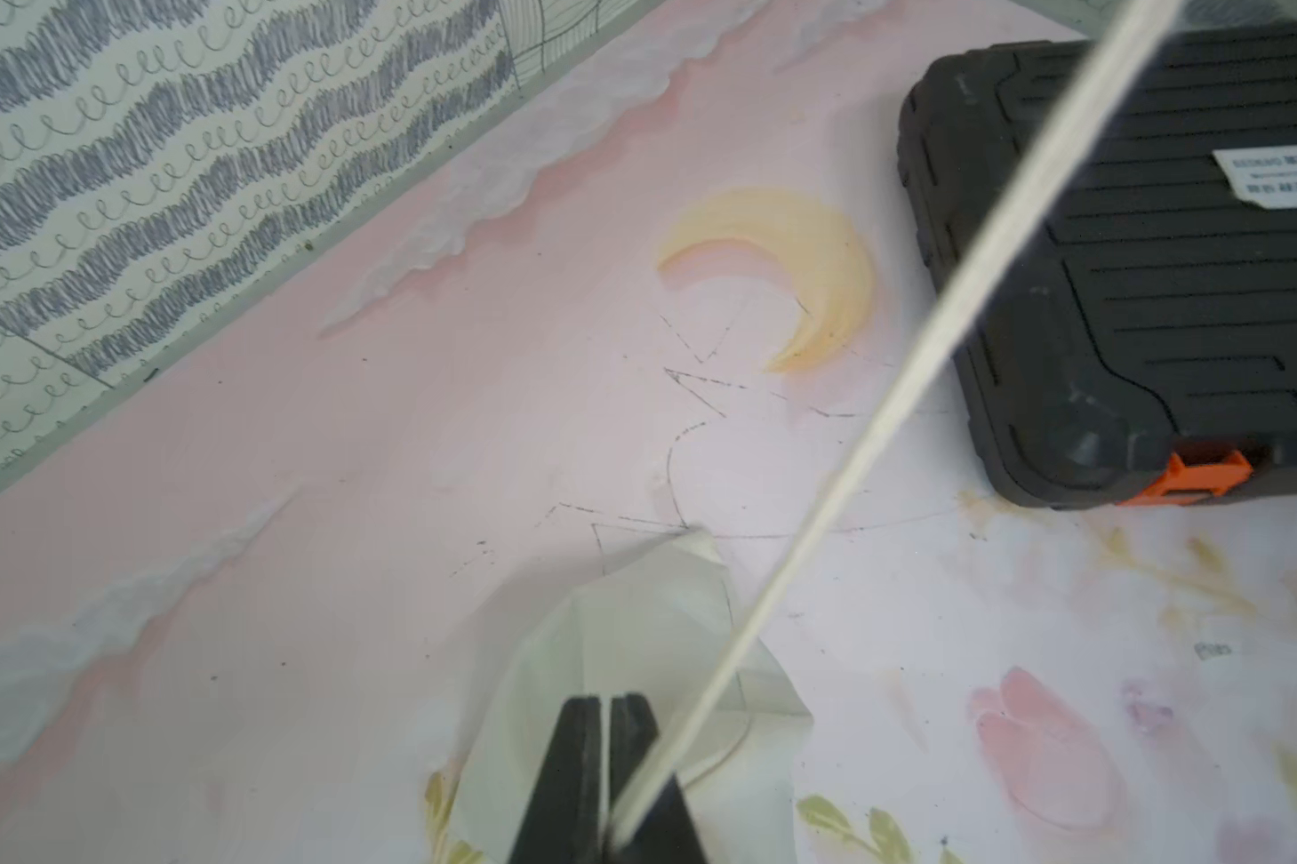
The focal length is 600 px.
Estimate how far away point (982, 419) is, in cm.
33.3
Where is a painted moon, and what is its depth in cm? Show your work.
Pixel: (772, 219)
Opposite edges: (707, 198), (852, 336)
Span in pixels = √((852 − 707)² + (336 − 198)²) = 200 px
Physical span ≈ 14.8 cm
Depth = focal length × physical span / span in pixels = 600 × 14.8 / 200 = 44.4 cm
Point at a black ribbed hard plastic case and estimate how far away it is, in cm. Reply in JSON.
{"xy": [1212, 348], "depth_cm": 28.8}
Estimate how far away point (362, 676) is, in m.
0.344
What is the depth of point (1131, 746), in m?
0.291
